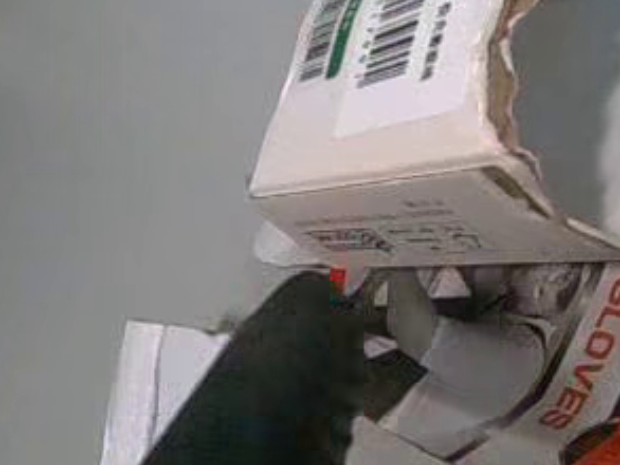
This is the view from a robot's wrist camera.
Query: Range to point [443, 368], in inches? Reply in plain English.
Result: Approximately 4.8 in.
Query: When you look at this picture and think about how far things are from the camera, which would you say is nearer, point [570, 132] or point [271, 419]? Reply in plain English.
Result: Looks like point [271, 419].
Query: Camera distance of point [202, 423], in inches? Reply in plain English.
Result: The camera is 2.9 in from point [202, 423].
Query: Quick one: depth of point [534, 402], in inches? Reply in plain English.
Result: Point [534, 402] sits about 4.4 in away.
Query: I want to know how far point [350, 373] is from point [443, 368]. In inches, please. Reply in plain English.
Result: The distance is about 1.3 in.
